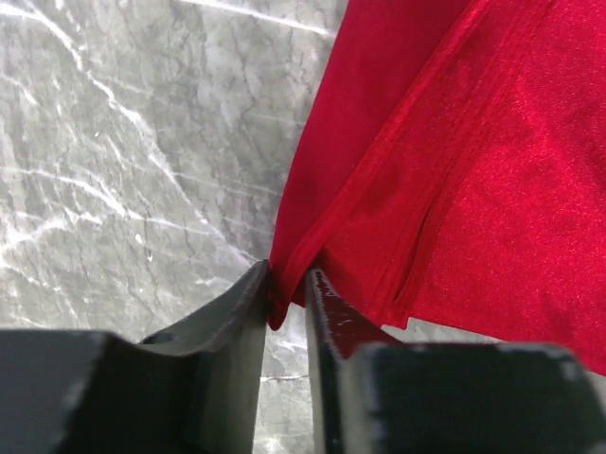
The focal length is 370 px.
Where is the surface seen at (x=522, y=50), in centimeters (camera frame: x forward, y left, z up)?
(14.6, -8.8, 7.1)

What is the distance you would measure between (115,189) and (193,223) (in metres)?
0.045

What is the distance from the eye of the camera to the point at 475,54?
0.146 metres

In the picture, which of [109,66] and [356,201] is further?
[109,66]

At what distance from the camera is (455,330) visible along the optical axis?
0.566 feet

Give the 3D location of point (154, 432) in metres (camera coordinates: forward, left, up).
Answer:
(0.046, 0.018, -0.025)

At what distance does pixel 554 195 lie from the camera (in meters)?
0.156

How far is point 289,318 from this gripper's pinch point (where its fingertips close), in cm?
4.3

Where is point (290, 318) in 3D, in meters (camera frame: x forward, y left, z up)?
(0.183, 0.006, -0.044)

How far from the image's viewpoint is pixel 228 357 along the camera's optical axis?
0.235 ft

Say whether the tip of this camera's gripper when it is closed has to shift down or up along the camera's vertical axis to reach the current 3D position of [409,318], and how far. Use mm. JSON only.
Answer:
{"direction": "down", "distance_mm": 24}

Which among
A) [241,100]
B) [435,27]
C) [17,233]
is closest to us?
[435,27]

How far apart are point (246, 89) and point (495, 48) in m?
0.106

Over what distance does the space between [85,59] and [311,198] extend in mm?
136

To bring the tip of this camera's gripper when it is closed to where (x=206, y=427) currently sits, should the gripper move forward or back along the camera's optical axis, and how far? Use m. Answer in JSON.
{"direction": "back", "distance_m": 0.086}

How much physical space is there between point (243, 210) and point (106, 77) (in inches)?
3.72

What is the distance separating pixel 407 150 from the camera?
0.501 feet

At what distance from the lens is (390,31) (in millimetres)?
147

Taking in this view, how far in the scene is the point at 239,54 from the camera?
0.169 meters

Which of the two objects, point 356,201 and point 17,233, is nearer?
point 356,201

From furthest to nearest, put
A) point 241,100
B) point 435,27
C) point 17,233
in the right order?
point 17,233
point 241,100
point 435,27

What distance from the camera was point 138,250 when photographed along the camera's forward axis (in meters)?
0.190

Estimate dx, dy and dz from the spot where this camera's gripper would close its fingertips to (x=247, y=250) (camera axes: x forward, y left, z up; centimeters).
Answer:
(3.2, 2.1, 0.8)

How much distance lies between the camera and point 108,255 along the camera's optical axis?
0.193 meters

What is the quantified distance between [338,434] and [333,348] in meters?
0.017

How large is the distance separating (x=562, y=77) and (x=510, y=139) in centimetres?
3.1
